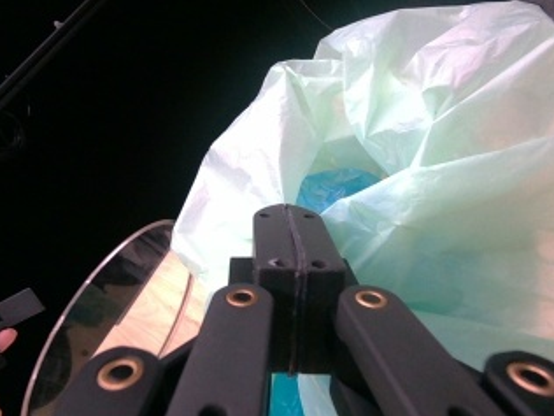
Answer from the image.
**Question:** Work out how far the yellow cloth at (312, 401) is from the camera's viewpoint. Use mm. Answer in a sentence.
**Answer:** No yellow cloth in view, so I can't say.

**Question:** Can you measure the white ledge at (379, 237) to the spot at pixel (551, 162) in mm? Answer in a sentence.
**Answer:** I can't tell, because I don't see any white ledge.

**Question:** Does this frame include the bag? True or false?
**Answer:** True

